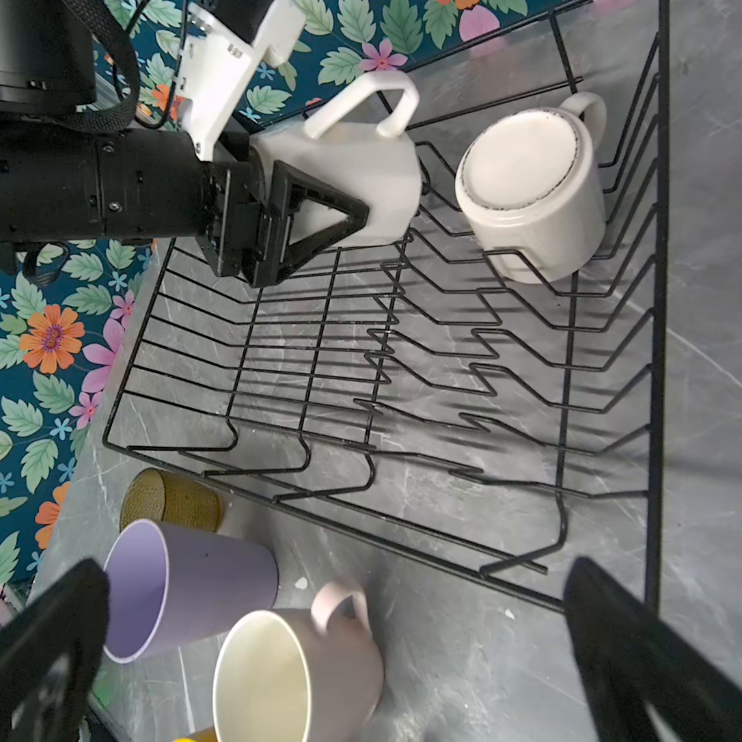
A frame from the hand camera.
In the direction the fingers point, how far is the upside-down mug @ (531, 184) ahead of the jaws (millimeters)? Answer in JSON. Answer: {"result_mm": 219}
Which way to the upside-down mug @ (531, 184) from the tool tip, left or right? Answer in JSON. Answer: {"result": "right"}
